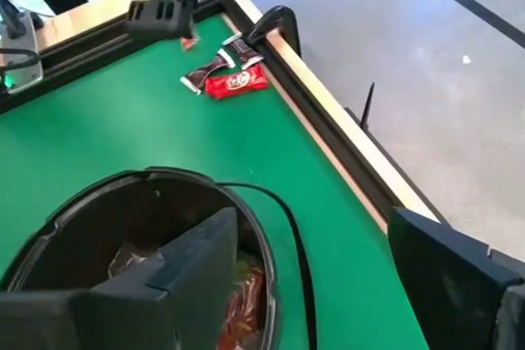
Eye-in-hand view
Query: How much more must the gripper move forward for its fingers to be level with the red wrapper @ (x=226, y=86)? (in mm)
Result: 343 mm
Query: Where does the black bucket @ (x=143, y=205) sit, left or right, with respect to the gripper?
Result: left
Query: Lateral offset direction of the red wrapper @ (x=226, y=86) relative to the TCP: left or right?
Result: left
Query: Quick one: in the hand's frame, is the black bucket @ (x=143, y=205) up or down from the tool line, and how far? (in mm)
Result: down: 67 mm
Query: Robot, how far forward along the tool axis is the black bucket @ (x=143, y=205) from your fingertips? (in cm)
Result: 13.9 cm
